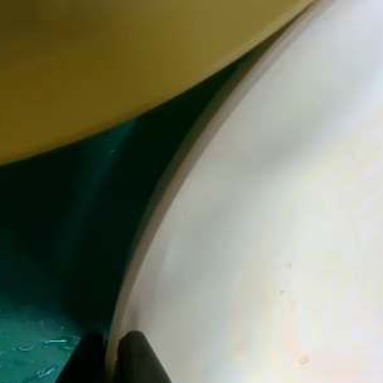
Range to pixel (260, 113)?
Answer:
I'd estimate 8.8 centimeters.
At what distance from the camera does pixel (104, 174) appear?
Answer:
Around 8.1 centimeters.
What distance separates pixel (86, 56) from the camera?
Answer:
6.8 centimeters, roughly.
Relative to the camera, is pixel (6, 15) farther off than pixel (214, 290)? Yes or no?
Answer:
No
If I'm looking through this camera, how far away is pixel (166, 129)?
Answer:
Estimated at 8.3 centimeters.
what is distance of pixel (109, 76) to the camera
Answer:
I'd say 7.1 centimeters.
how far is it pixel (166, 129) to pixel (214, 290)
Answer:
I get 4.3 centimeters.
